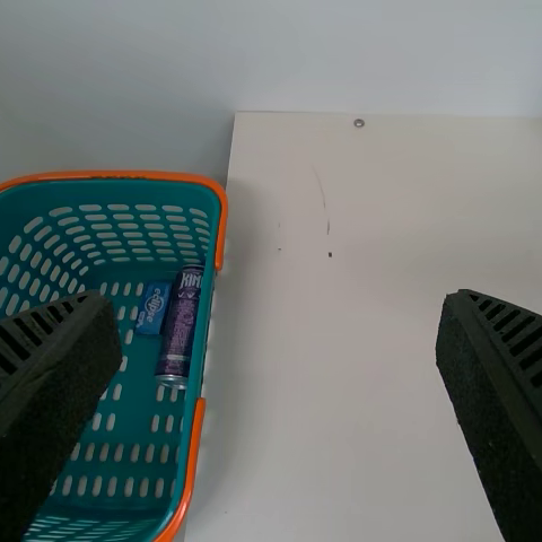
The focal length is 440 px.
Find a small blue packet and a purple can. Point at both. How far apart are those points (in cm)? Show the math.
Small blue packet: at (154, 307), depth ≈ 60.2 cm
Purple can: at (180, 322), depth ≈ 56.0 cm
Gap across the image ≈ 5.0 cm
Depth gap = 60.2 - 56.0 = 4.2 cm
Total distance = √(gap across the image² + depth gap²) = √(5.0² + 4.2²) = 6.5 cm
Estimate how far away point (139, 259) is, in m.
0.63
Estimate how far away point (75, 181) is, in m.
0.50
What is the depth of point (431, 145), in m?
0.58
